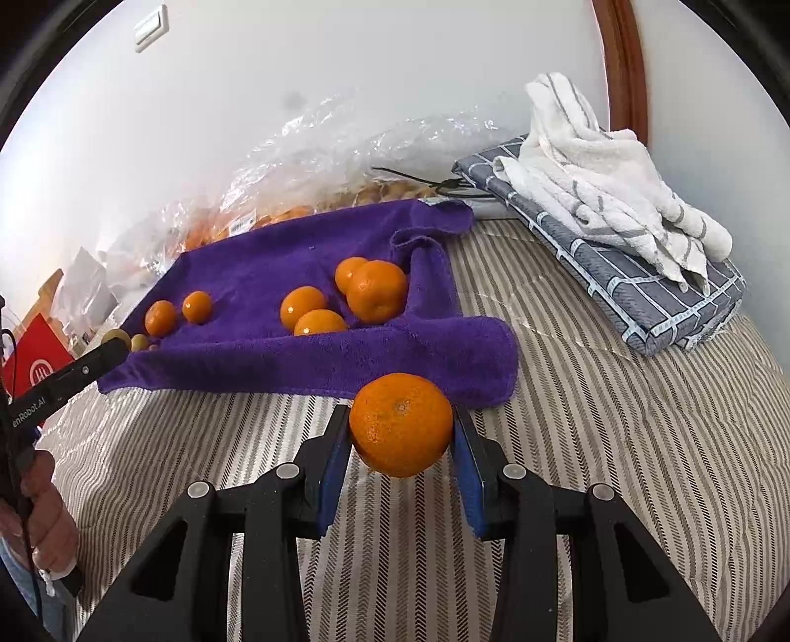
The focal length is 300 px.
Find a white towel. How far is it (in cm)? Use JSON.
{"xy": [596, 179], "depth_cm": 18.2}
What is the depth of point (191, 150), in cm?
37.1
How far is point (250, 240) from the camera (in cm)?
32.8
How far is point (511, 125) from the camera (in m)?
0.317
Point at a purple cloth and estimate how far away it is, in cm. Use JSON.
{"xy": [242, 350], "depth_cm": 16.6}
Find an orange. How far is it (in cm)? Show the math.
Position in the image: (401, 418)
Edge pixels: (356, 449), (445, 397)
Size in the image = √((445 - 356)² + (449 - 397)²) = 103 px
Actual size ≈ 3.7 cm
Depth = focal length × actual size / size in the image = 300 × 3.7 / 103 = 10.8 cm
